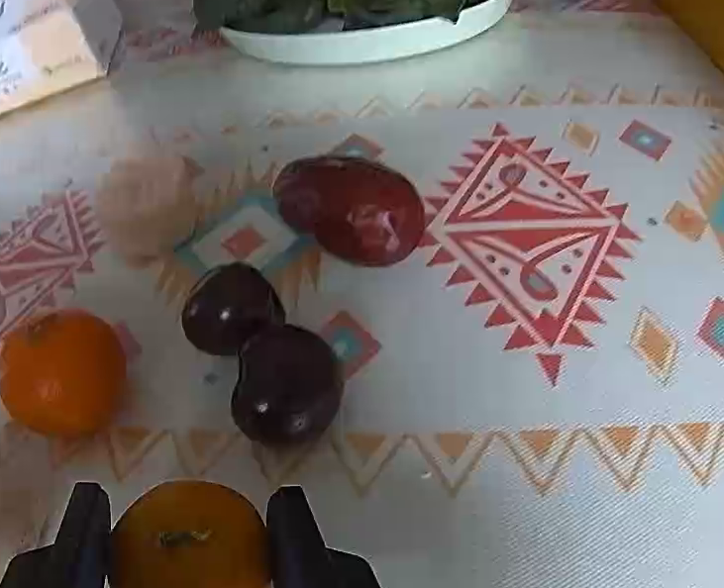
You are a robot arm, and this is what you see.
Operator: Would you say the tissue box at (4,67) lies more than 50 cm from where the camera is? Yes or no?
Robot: No.
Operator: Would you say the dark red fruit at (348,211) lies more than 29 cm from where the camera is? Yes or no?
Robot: No.
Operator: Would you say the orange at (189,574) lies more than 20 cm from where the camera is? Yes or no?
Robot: No.
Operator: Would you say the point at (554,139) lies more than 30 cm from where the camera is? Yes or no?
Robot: No.
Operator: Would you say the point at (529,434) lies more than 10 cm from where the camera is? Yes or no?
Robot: Yes.
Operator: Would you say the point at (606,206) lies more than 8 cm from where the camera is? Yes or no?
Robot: Yes.
